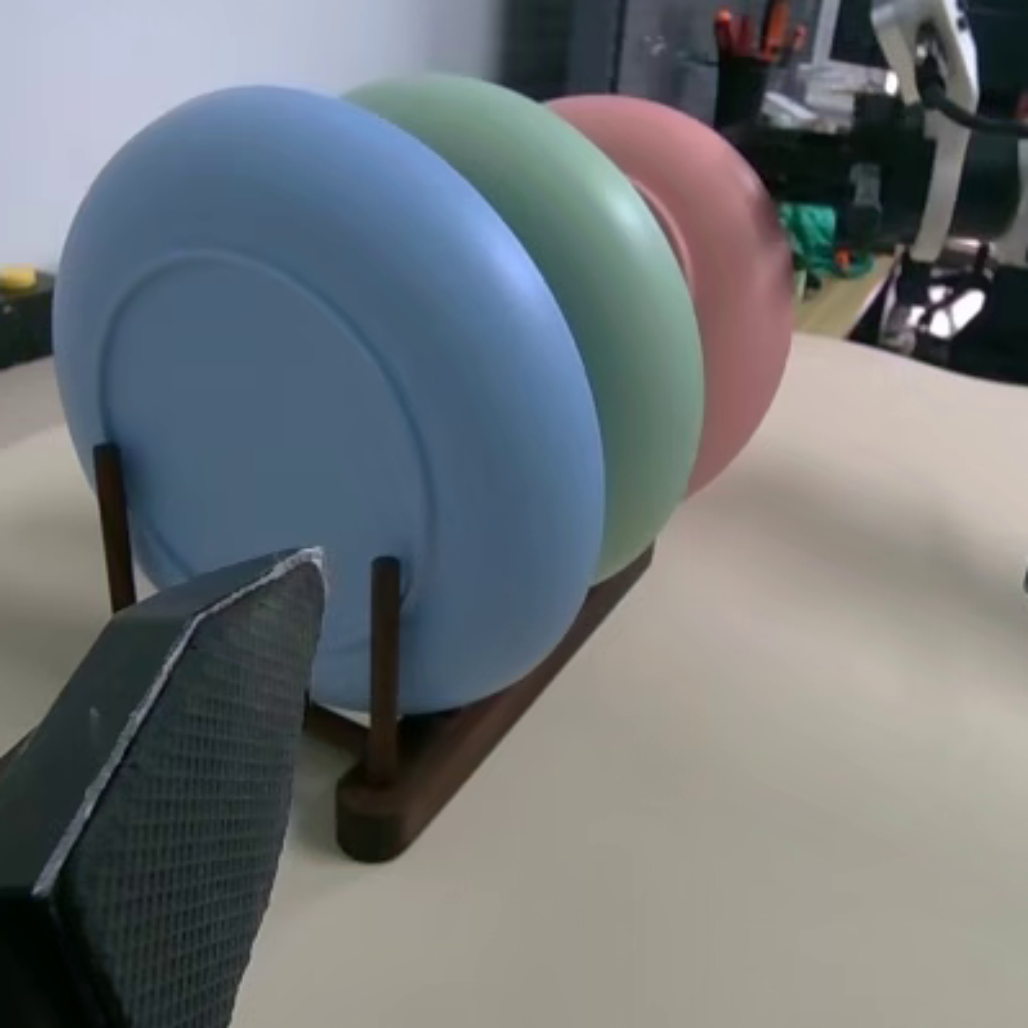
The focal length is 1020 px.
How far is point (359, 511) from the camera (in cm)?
24.5
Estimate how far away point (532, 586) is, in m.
0.243
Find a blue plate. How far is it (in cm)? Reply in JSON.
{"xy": [318, 349], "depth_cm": 22.9}
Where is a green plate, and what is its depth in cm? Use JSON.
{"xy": [580, 220], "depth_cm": 25.6}
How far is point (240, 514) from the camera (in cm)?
26.2
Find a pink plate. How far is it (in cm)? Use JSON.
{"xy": [714, 207], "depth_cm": 33.5}
